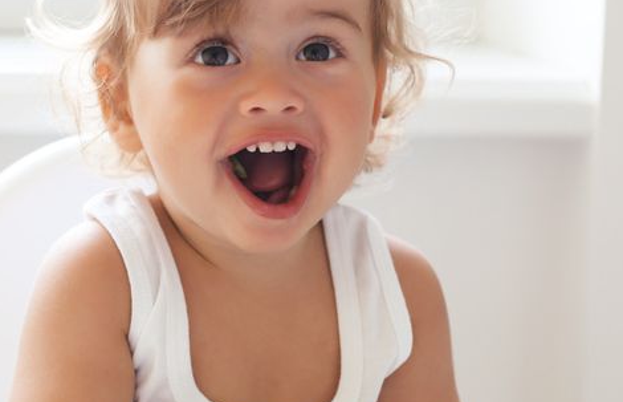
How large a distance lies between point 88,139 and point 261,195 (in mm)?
165

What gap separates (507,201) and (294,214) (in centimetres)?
41

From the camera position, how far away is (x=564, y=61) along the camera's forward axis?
1.26 m

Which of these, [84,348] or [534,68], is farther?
[534,68]

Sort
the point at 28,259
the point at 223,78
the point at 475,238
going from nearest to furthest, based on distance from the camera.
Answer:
the point at 223,78 → the point at 28,259 → the point at 475,238

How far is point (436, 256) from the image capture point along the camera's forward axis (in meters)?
1.26

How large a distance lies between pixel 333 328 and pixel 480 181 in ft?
1.04

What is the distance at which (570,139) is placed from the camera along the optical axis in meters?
1.22

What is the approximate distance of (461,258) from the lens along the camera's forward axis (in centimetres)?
126

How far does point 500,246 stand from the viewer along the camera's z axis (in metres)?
1.26

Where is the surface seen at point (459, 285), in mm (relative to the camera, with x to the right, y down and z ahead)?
(120, 69, 1262)

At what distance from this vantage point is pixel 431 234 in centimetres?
125

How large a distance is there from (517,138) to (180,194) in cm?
41

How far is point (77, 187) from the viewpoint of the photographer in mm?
1058

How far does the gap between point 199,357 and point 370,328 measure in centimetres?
11

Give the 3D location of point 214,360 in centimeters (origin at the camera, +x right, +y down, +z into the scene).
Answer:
(-6, 10, 93)

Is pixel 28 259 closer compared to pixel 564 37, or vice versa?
pixel 28 259

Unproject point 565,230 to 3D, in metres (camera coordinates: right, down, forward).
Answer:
(0.20, 0.02, 1.25)

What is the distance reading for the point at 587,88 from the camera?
119cm

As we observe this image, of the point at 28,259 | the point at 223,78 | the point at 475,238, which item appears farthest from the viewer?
the point at 475,238

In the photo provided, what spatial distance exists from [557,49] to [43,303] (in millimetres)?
550

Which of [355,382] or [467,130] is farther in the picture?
[467,130]

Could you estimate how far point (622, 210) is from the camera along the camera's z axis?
1195mm
